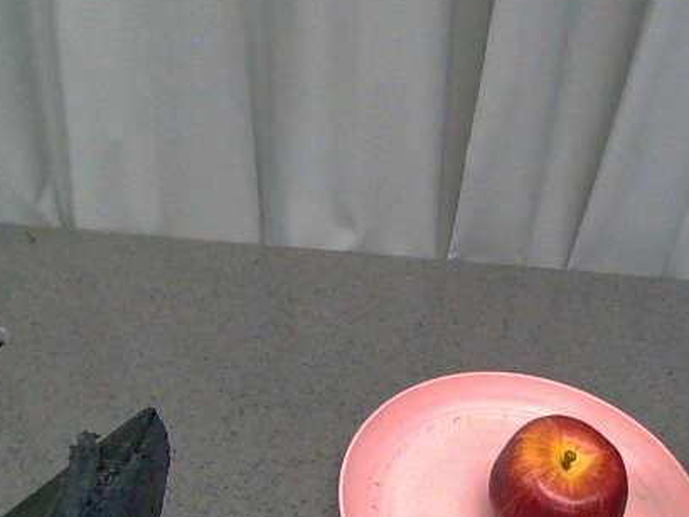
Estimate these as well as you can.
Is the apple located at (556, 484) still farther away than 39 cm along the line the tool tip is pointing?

Nope

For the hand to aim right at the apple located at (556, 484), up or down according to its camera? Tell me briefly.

Shift down, then it points at the apple located at (556, 484).

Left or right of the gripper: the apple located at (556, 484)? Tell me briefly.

From what I can see, right.

